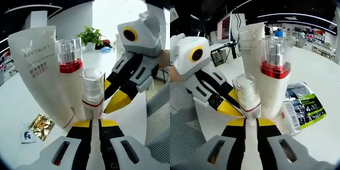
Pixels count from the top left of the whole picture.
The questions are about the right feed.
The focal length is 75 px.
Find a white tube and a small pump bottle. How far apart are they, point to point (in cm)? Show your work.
White tube: at (251, 46), depth ≈ 10.3 cm
Small pump bottle: at (247, 95), depth ≈ 8.4 cm
Gap across the image ≈ 7.2 cm
Depth gap = 10.3 - 8.4 = 1.9 cm
Total distance = √(gap across the image² + depth gap²) = √(7.2² + 1.9²) = 7.4 cm
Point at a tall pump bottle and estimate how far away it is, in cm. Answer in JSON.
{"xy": [275, 76], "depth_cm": 8.6}
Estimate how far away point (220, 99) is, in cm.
12.0
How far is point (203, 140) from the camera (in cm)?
12.1
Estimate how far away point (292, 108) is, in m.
0.145
